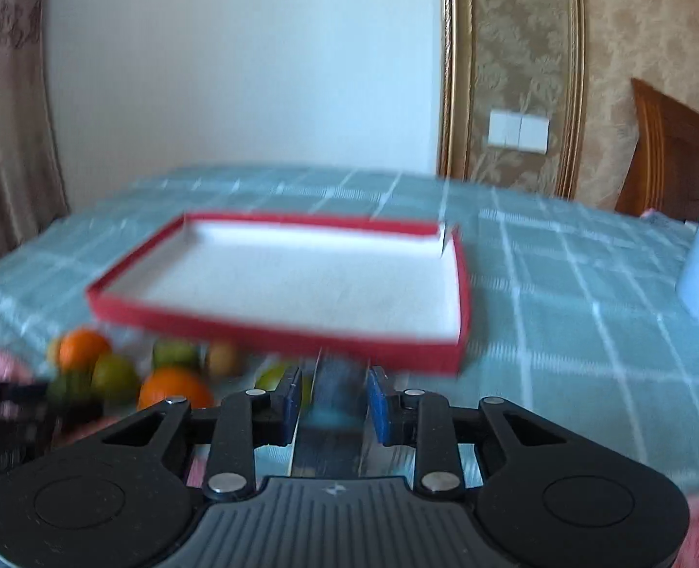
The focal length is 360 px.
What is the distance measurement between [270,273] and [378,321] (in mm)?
125

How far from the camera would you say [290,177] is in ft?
2.180

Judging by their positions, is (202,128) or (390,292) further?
(202,128)

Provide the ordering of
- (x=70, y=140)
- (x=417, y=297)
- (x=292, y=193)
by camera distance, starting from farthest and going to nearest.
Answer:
(x=70, y=140) > (x=292, y=193) > (x=417, y=297)

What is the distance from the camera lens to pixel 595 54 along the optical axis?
27.88 inches

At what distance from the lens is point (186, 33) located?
0.758m

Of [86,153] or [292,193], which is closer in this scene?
[292,193]

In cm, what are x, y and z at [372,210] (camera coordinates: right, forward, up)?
(3.3, 51.4, 10.5)

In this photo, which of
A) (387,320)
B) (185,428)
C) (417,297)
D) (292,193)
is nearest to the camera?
(185,428)

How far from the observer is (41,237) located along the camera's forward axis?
0.459 m

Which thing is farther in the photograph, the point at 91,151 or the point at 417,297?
the point at 91,151

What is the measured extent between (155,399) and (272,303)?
15.4cm

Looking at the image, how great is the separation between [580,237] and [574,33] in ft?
2.219

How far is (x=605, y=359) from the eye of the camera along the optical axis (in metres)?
0.246

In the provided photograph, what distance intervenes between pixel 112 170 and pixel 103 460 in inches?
47.84

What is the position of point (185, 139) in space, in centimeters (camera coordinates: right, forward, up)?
(-46.9, 91.7, 42.1)

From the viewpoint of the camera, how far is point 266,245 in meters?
0.397

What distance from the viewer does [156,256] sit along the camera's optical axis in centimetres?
36.1

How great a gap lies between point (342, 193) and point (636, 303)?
45.5cm

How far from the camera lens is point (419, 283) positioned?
33.9 cm

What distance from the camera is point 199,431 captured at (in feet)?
0.266

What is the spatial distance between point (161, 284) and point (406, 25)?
858 millimetres

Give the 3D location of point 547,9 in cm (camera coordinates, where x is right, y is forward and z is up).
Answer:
(51.7, 62.9, 70.4)
